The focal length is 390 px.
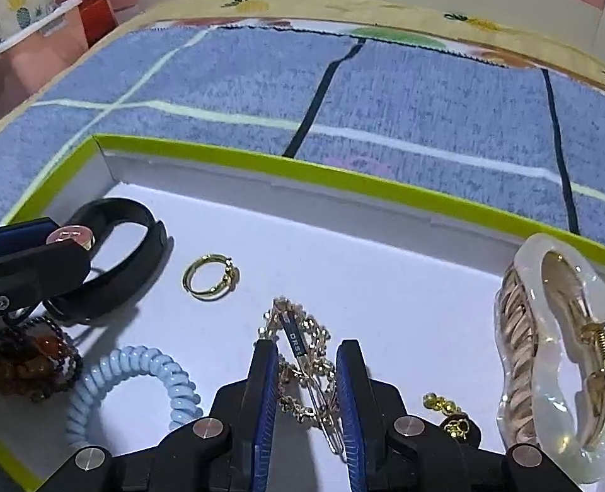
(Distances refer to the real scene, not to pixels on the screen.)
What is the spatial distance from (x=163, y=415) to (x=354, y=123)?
0.603ft

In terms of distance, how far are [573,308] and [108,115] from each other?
1.003ft

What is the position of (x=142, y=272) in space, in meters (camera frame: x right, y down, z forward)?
(-0.067, 0.011, 0.154)

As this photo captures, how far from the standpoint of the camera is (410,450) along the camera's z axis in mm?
70

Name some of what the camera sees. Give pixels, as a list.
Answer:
- black band (137, 236)
- gold chain hair clip (307, 374)

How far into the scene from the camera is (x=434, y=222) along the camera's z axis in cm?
14.9

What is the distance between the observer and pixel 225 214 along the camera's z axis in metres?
0.181

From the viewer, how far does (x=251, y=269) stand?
161 millimetres

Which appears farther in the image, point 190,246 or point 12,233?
point 190,246

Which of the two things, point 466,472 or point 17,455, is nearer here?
point 466,472

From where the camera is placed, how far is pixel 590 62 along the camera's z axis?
851mm

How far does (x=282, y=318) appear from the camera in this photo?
142 millimetres

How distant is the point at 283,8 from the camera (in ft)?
3.508

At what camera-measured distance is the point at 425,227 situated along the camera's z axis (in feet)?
0.498

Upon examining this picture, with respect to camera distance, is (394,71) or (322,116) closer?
(322,116)

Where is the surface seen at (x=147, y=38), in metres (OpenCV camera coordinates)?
(-0.169, -0.226, 0.355)

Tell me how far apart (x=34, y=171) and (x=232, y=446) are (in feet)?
0.814

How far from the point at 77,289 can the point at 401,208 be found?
0.441 ft
